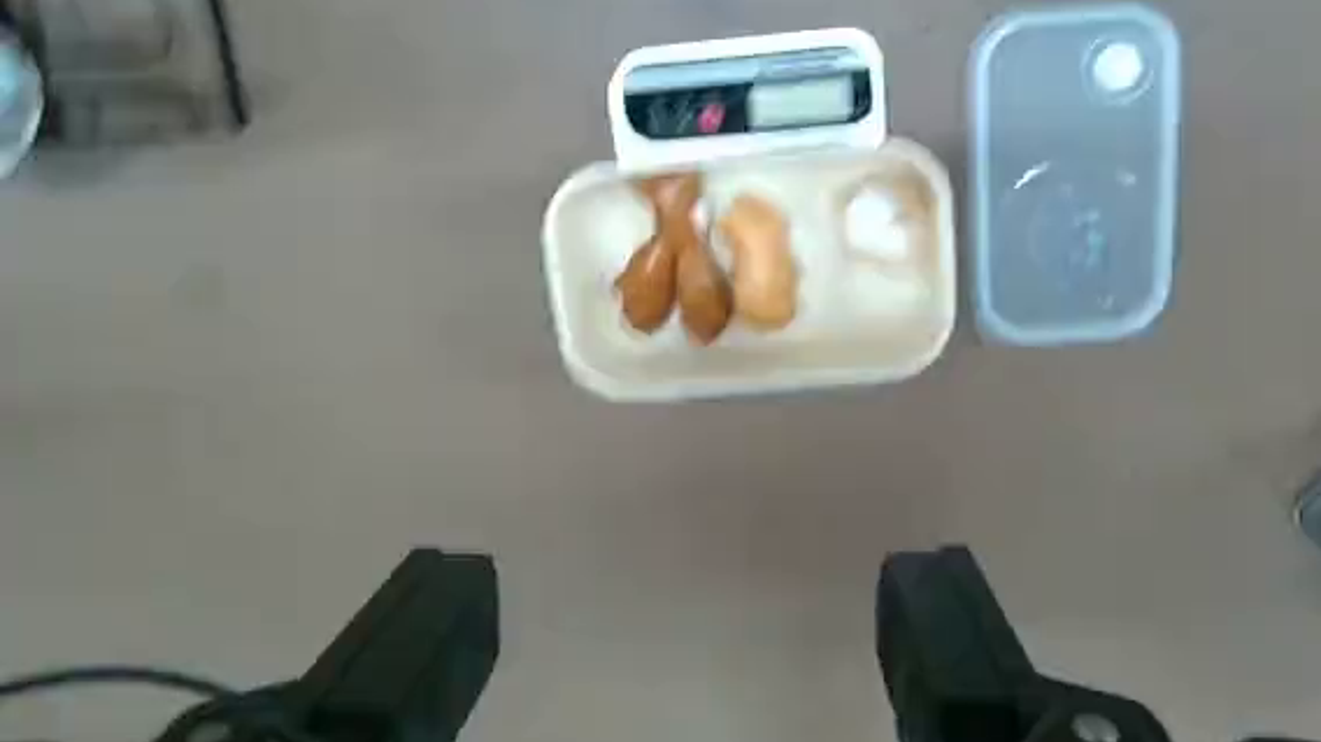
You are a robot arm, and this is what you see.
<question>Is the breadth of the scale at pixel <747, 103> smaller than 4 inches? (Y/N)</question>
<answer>Y.</answer>
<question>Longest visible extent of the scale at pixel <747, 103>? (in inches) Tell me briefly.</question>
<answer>6.0 inches, roughly.</answer>
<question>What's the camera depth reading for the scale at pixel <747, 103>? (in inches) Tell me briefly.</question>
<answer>About 19.5 inches.</answer>
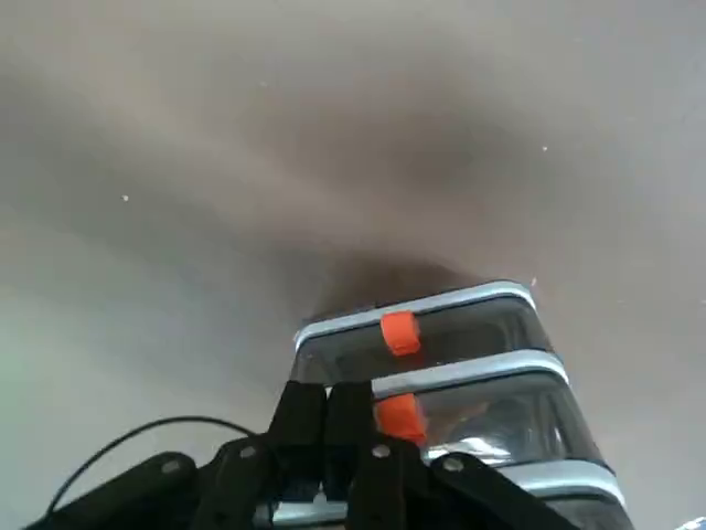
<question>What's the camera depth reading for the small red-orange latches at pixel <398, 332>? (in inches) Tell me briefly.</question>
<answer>About 7.7 inches.</answer>
